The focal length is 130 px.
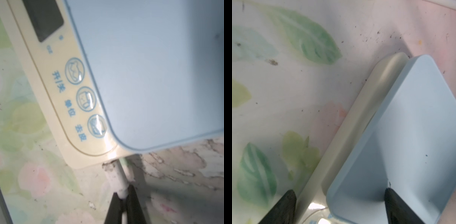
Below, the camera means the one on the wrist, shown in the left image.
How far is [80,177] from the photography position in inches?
4.21

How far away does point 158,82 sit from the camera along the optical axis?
0.206 ft

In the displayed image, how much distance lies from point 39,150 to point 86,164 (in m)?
0.05

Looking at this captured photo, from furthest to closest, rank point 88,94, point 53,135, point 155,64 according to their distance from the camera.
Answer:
point 53,135
point 88,94
point 155,64

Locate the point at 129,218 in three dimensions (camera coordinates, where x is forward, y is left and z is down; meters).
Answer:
(0.063, -0.009, 0.051)

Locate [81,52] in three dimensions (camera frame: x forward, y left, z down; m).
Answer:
(0.075, 0.017, -0.031)

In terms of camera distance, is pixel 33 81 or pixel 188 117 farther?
pixel 33 81

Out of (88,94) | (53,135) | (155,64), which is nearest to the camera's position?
(155,64)

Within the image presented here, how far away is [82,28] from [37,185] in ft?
0.44

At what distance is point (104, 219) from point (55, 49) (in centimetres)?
12.6

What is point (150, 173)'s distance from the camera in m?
0.09

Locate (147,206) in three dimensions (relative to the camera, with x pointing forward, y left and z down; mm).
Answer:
(90, -26, 64)

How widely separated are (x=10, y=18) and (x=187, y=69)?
0.12 m

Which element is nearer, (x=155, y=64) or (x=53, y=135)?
(x=155, y=64)

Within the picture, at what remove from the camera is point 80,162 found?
0.10 m

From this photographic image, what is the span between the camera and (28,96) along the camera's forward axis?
0.11 m

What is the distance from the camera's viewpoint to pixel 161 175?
0.08m

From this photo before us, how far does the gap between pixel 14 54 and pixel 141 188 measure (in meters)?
0.13

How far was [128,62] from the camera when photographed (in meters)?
0.06

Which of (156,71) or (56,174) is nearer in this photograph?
(156,71)

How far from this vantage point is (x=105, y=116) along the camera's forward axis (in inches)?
3.07

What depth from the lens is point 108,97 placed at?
73mm

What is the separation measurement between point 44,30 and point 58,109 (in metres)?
0.05
